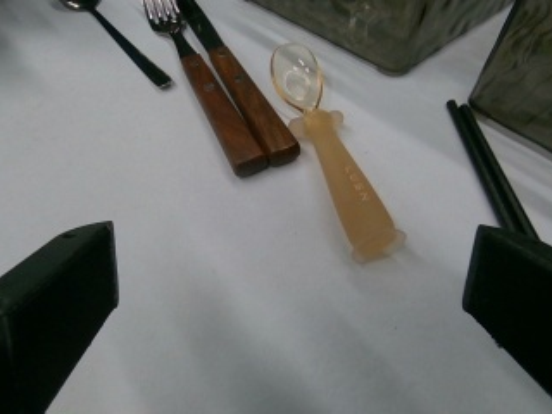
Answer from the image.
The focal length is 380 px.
The range offset of the wood-handled fork at (209, 95) beyond the amber plastic spoon at (335, 164) is 3.6 centimeters.
The extra depth of pixel (135, 23) over pixel (2, 107) is 4.9 centimeters.
The nearer to the camera, of pixel (402, 50) and pixel (514, 387), is pixel (514, 387).
In this photo, of pixel (449, 295) and pixel (461, 149), the more distant one is pixel (461, 149).
Measured in 3D, the distance from the amber plastic spoon at (335, 164) to the wood-handled fork at (209, 95) is 8.2 centimeters.
The range from the camera to pixel (66, 166) is 18.7 centimeters.
